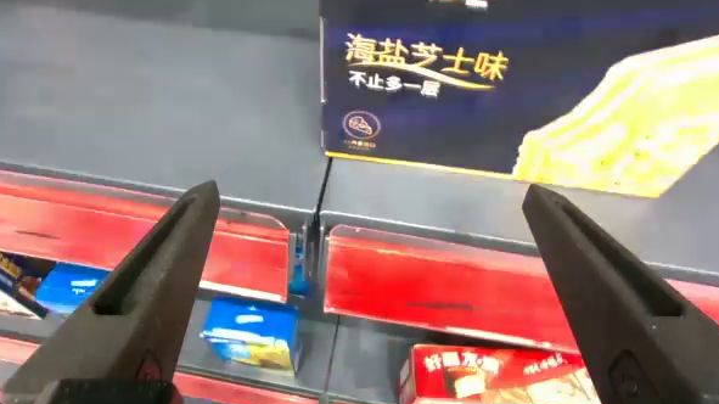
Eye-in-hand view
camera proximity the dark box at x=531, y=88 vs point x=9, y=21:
the dark box at x=531, y=88
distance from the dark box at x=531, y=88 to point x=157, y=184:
6.6 inches
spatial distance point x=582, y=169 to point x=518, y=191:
1.1 inches
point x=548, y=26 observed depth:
5.3 inches
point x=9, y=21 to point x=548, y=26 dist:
12.5 inches
